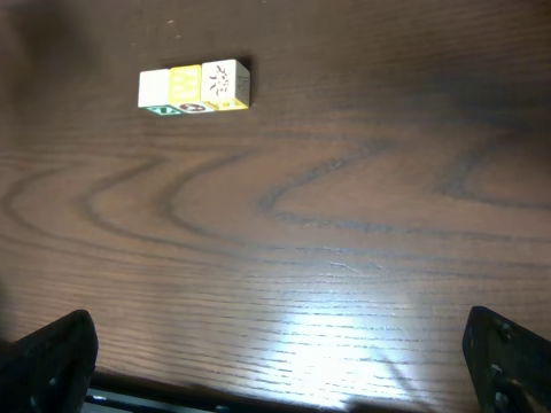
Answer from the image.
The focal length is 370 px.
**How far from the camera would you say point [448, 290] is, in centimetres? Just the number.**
25.4

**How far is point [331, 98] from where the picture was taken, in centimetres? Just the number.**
28.5

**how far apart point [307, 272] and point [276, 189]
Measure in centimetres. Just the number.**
6.9

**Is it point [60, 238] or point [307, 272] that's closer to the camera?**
point [307, 272]

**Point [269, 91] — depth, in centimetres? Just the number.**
30.2

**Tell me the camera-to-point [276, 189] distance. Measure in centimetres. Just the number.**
29.8

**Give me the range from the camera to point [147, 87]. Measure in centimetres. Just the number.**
30.5

